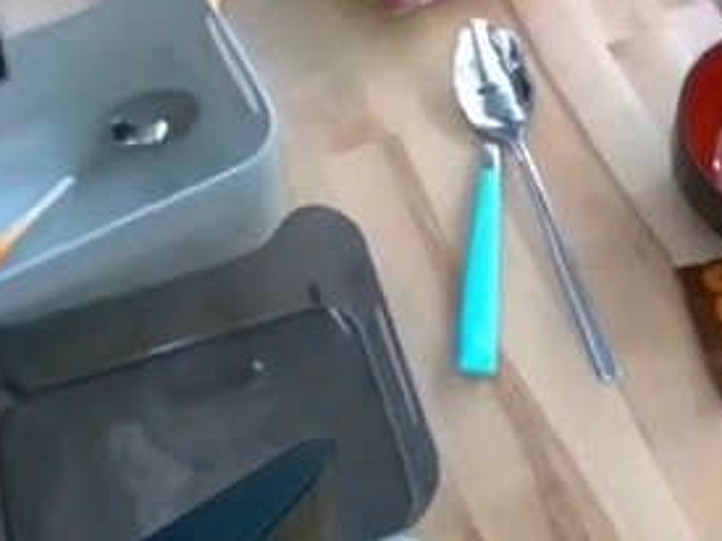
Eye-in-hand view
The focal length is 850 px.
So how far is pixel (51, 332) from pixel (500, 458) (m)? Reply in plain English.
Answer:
Looks like 0.21 m.
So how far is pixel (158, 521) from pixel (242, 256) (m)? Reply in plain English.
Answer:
Looks like 0.13 m.
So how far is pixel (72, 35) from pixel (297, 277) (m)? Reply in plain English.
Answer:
Looks like 0.17 m.
